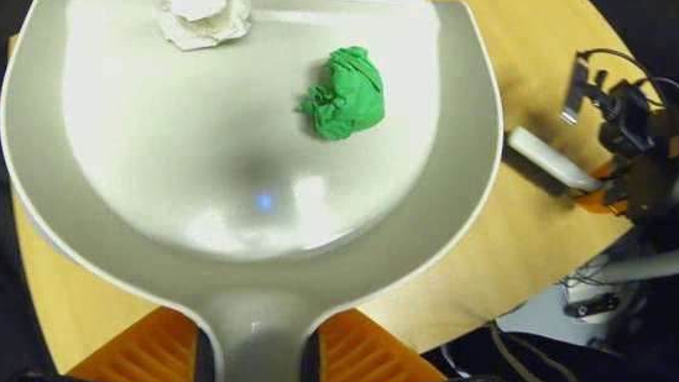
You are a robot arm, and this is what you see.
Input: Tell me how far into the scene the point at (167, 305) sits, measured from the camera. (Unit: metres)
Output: The point at (167, 305) sits about 0.114 metres away.
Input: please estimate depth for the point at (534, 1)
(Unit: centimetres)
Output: Depth: 56.6 centimetres.
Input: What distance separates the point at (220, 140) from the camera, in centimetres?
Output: Somewhere near 15.7 centimetres.
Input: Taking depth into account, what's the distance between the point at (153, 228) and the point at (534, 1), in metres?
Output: Just about 0.719 metres.
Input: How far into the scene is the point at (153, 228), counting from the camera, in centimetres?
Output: Somewhere near 14.6 centimetres.
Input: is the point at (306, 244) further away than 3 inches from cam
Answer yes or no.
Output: Yes.
